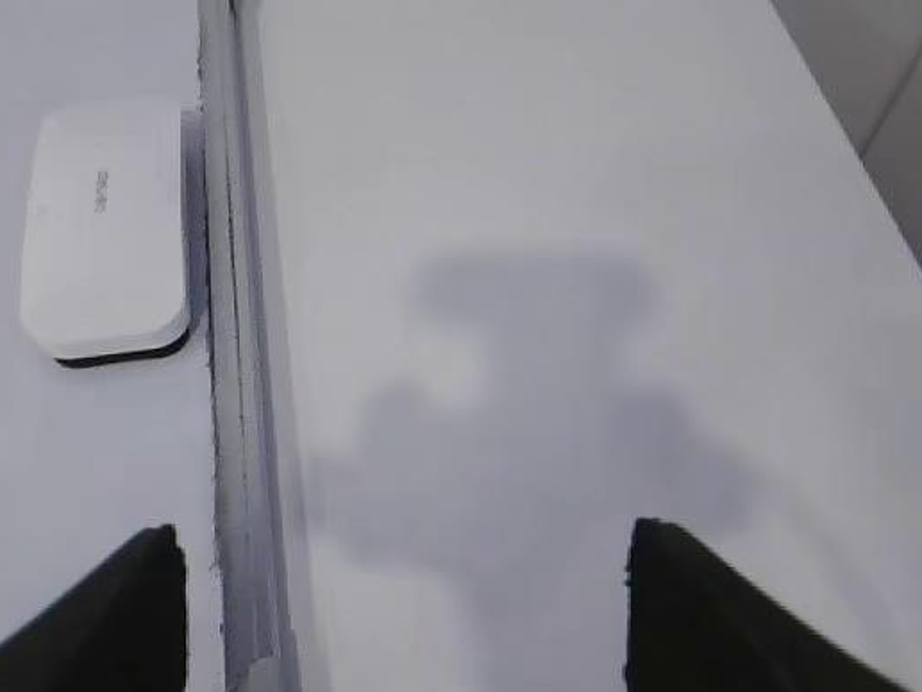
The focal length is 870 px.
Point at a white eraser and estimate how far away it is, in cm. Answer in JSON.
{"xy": [106, 249], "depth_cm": 35.0}
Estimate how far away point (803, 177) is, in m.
0.426
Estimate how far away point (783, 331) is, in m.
0.379
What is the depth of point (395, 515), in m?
0.336
